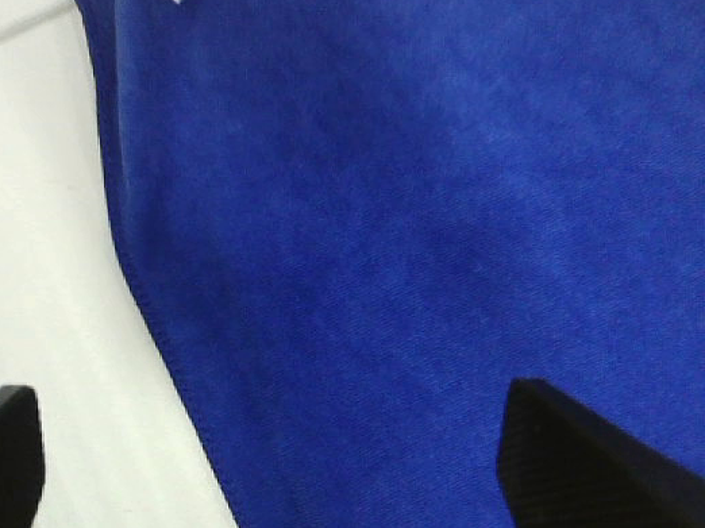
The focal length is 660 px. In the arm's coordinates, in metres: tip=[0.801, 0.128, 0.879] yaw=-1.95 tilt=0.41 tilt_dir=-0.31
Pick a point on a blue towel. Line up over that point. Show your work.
Blue towel: pixel (405, 184)
Spot straight below the gripper: (272, 348)
Gap right in the image ≈ 0.053 m
Gap up in the image ≈ 0.069 m
Image right, in the arm's axes = (cos(yaw), sin(yaw)) = (cos(-1.95), sin(-1.95)) = (-0.370, -0.929)
Image up, in the arm's axes = (-sin(yaw), cos(yaw)) = (0.929, -0.370)
Move = gap right · image right + gap up · image up = 0.053 · (-0.370, -0.929) + 0.069 · (0.929, -0.370) = (0.044, -0.075) m
Target = tip + move = (0.801, 0.128) + (0.044, -0.075) = (0.845, 0.053) m
Length of the move = √(0.044² + (-0.075)²) = 0.087 m
Lined up before moving (within 0.02 m)? 0.087 ≥ 0.02, so no
